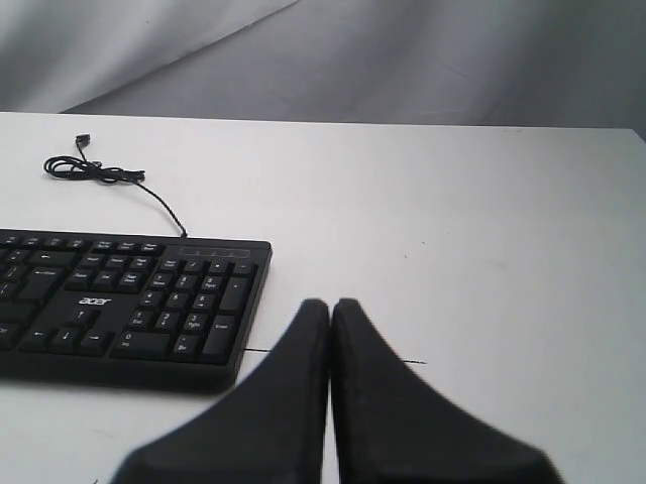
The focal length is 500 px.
Lining my fingers up with the keyboard at (135, 312) takes a sideways move of 5 in left.
In the pointing direction, the distance still to close between the jaws and the keyboard at (135, 312) is 8 in.
